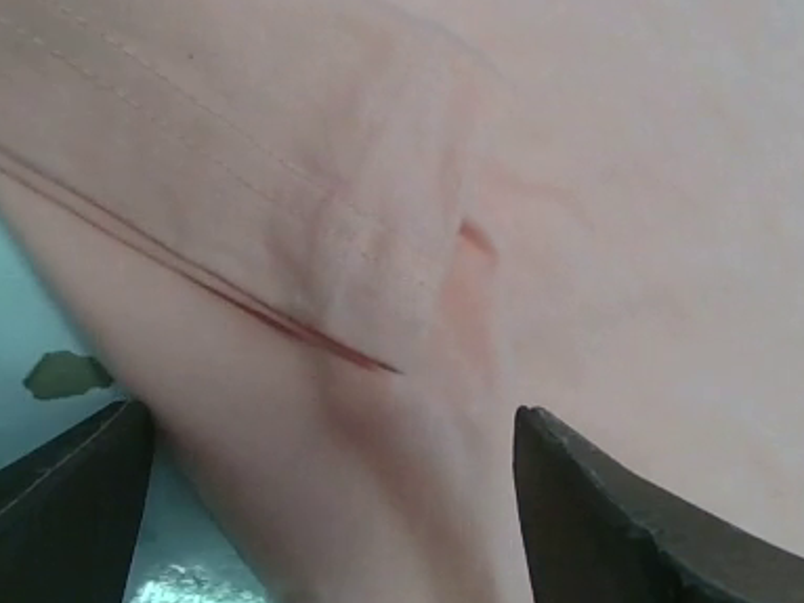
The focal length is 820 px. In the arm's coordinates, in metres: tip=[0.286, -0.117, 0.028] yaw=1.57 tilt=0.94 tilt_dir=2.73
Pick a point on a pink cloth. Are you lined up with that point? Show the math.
Pink cloth: pixel (605, 106)
Going straight down, the gripper lands at: (287, 413)
Error right in the picture ≈ 0.086 m
Error up in the picture ≈ 0.071 m
Picture right, in the arm's axes = (cos(yaw), sin(yaw)) = (cos(1.57), sin(1.57)) = (0.001, 1.000)
Picture up, in the arm's axes = (-sin(yaw), cos(yaw)) = (-1.000, 0.001)
Move = error right × picture right + error up × picture up = 0.086 × (0.001, 1.000) + 0.071 × (-1.000, 0.001) = (-0.071, 0.086) m
Target = tip + move = (0.286, -0.117) + (-0.071, 0.086) = (0.215, -0.031) m
Length of the move = √((-0.071)² + 0.086²) = 0.112 m
Lined up (within 0.02 m)? 0.112 ≥ 0.02, so no
